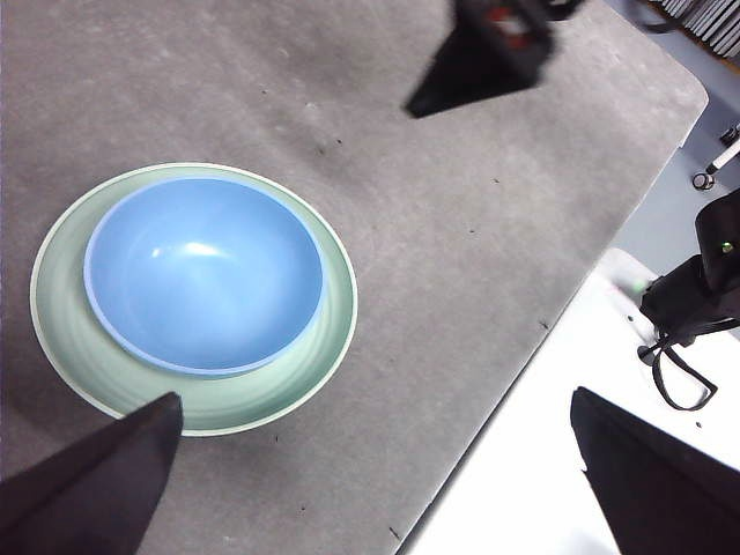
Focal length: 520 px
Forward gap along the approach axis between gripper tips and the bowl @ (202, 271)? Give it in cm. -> 24.0 centimeters.
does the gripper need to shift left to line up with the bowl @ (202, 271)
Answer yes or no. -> Yes.
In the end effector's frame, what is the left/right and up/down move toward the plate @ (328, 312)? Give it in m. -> 0.037 meters left, then 0.085 meters down.
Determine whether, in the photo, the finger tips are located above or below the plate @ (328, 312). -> Below.
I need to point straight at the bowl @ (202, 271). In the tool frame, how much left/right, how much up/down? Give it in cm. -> 12.4 centimeters left, then 5.3 centimeters down.
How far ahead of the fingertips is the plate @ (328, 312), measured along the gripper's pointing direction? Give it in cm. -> 24.0 centimeters.
